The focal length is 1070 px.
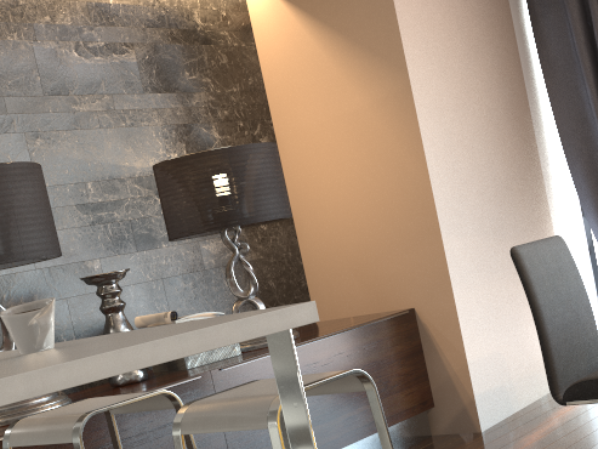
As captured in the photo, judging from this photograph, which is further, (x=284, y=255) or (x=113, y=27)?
(x=284, y=255)

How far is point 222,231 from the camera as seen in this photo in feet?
17.1

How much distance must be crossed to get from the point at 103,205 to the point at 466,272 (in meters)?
1.82

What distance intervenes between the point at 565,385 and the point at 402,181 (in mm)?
2074

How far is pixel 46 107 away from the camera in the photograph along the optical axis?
5.01 m

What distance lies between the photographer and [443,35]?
573cm

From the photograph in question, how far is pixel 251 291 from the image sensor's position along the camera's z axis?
17.1 feet

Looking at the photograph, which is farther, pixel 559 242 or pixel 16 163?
pixel 16 163

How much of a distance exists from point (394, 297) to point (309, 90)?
1.20 meters

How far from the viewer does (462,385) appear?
5.39 metres

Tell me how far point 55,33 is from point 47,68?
7.1 inches

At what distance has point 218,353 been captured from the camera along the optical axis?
4851 mm

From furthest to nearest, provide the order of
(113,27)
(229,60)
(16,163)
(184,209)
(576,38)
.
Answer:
(576,38), (229,60), (113,27), (184,209), (16,163)

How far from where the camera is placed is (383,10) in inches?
214

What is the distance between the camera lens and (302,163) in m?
5.93

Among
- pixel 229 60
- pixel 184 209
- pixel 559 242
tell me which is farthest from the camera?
pixel 229 60

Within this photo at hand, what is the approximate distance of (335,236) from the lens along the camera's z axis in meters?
5.84

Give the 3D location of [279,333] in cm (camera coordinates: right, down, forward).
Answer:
(-4, 22, 214)

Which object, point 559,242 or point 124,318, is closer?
point 559,242

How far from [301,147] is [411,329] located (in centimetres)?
119

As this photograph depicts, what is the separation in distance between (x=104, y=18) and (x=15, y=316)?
128 inches

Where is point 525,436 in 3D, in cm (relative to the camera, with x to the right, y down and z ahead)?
(109, 102, 501)

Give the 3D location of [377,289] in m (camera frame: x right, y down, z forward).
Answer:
(0.42, 0.34, 5.69)
